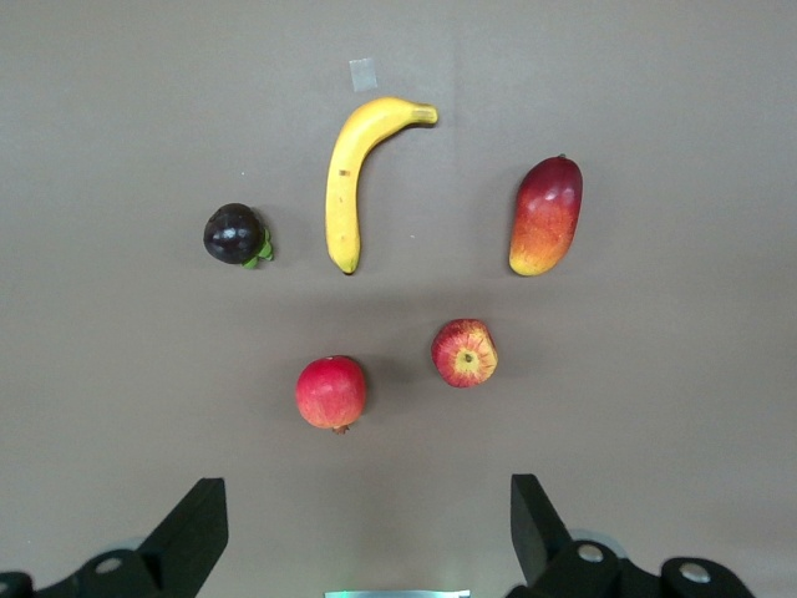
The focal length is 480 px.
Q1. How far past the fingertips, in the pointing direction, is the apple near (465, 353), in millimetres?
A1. 328 millimetres

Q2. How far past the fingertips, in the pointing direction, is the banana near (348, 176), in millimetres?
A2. 329 millimetres

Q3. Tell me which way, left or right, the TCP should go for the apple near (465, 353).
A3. right

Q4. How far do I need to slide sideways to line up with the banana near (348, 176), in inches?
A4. left 1.7 inches

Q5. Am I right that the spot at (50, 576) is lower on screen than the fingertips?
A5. yes

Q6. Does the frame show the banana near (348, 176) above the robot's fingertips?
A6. yes

